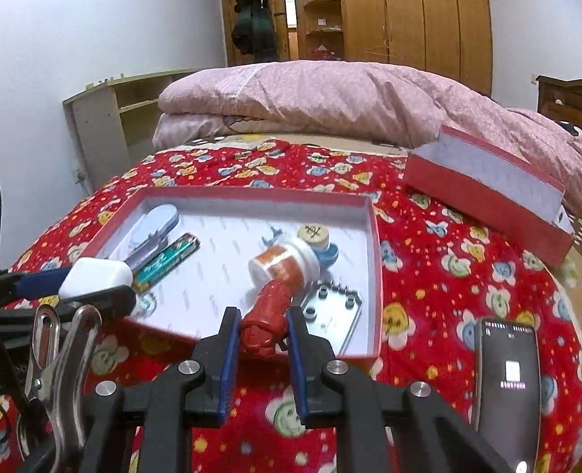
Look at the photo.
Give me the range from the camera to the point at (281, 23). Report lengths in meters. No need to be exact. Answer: 2.38 m
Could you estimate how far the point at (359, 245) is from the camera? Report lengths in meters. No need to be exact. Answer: 0.27 m
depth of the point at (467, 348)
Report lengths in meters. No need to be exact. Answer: 0.18 m
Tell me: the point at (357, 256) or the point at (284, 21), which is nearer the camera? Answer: the point at (357, 256)
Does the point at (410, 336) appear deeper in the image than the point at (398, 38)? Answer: no
